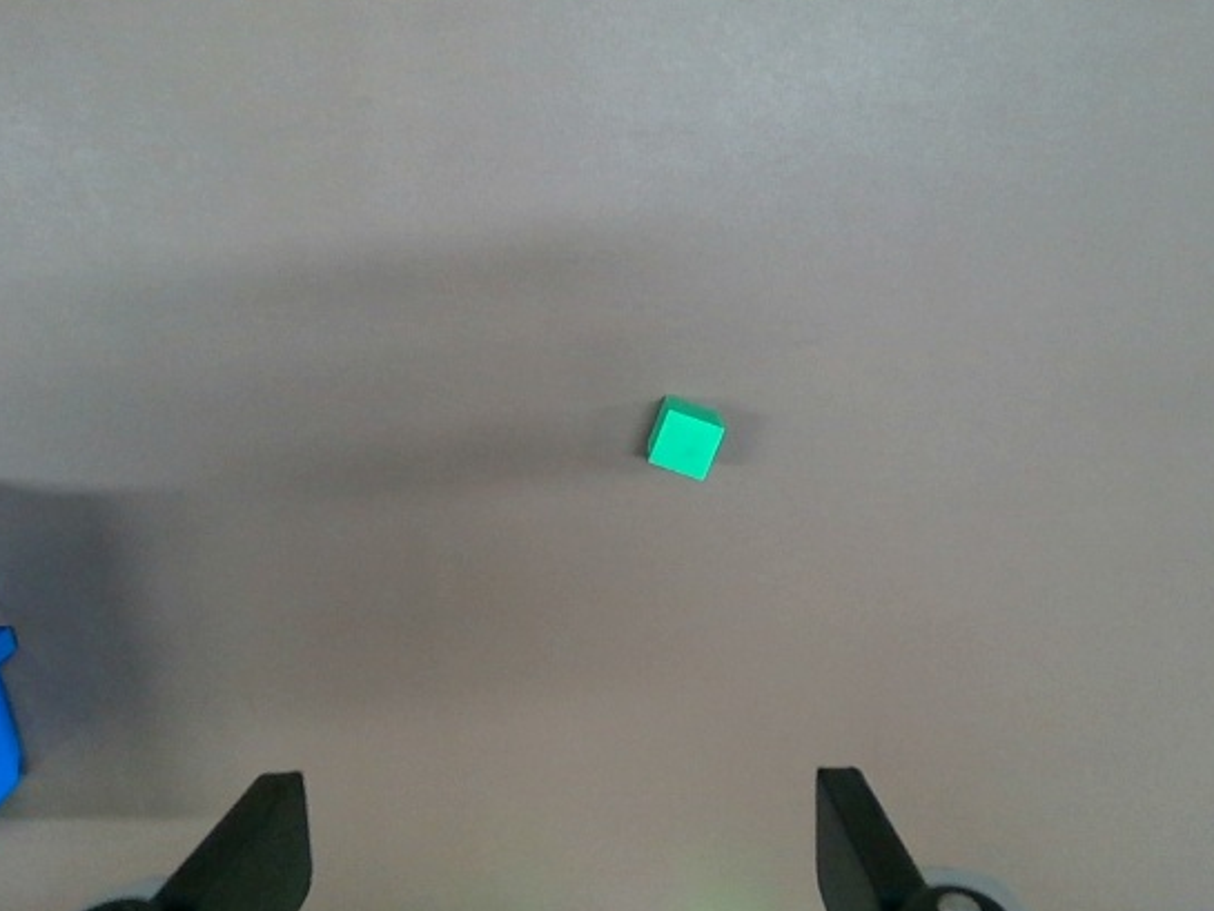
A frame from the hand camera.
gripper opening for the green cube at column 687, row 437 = 41 mm
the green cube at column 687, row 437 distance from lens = 511 mm
